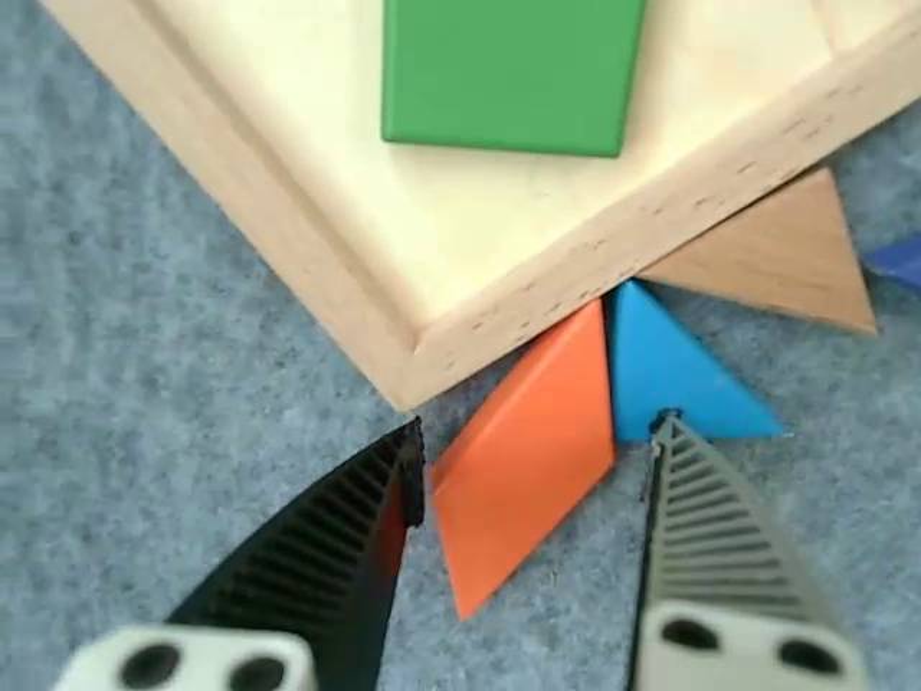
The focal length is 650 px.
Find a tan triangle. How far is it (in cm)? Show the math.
Pixel: (777, 259)
Edge pixels: (756, 307), (783, 186)
Apparent size = √((783 - 756)² + (307 - 186)²) = 124 px
True size ≈ 2.0 cm
Distance = focal length · true size / apparent size = 650 · 2.0 / 124 = 10.5 cm
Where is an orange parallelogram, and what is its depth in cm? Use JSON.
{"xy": [527, 454], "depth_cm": 11.6}
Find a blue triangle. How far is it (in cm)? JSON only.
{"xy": [669, 382], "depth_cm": 11.6}
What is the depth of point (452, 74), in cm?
8.9
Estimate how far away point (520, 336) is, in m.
0.11
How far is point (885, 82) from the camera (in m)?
0.10
